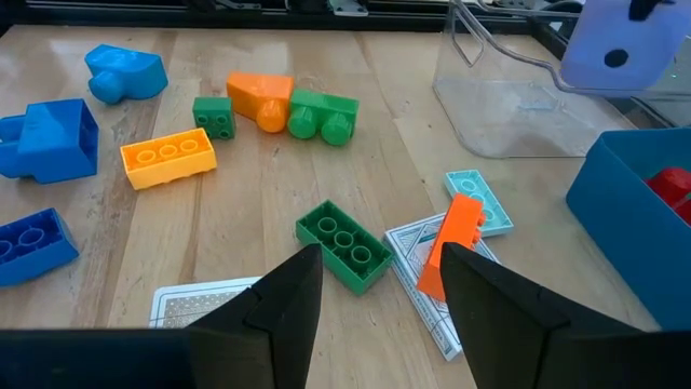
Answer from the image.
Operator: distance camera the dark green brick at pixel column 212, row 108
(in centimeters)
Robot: 29.9
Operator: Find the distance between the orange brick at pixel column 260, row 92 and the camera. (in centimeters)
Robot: 32.5
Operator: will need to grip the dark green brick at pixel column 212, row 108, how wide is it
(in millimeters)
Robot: 32
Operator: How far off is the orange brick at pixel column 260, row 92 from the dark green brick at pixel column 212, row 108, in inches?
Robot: 1.9
